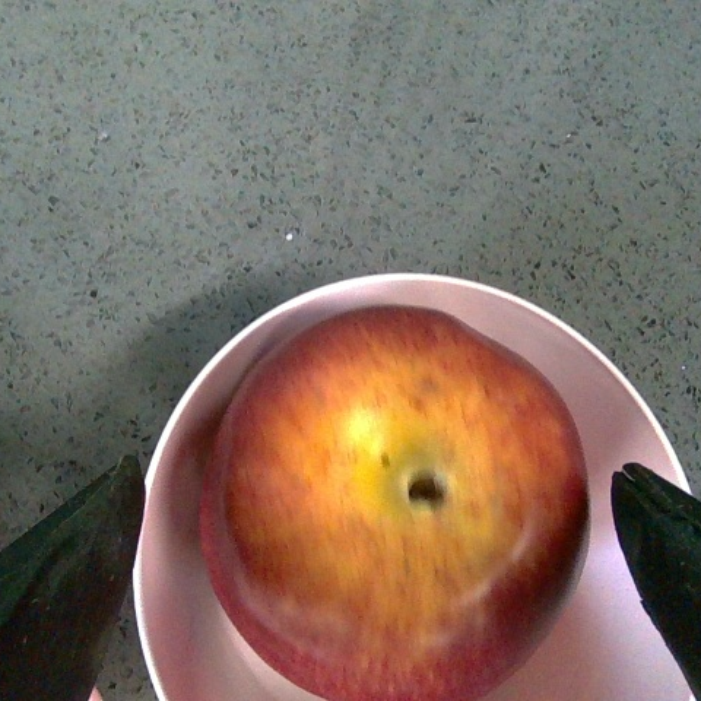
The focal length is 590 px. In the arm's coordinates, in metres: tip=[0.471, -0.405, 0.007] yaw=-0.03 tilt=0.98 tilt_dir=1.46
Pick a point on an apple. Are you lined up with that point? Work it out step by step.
Apple: at (396, 497)
Where the gripper would land, going straight down: (369, 481)
Offset right in the picture ≈ 0.002 m
Offset up in the picture ≈ -0.005 m
Picture right, in the arm's axes = (cos(yaw), sin(yaw)) = (cos(-0.03), sin(-0.03)) = (1.000, -0.030)
Picture up, in the arm's axes = (-sin(yaw), cos(yaw)) = (0.030, 1.000)
Move = offset right * picture right + offset up * picture up = 0.002 * (1.000, -0.030) + (-0.005) * (0.030, 1.000) = (0.002, -0.005) m
Goal = tip + move = (0.471, -0.405) + (0.002, -0.005) = (0.473, -0.410) m
Length of the move = sqrt(0.002^2 + (-0.005)^2) = 0.005 m
Lined up (within 0.02 m)? 0.005 < 0.02, so yes
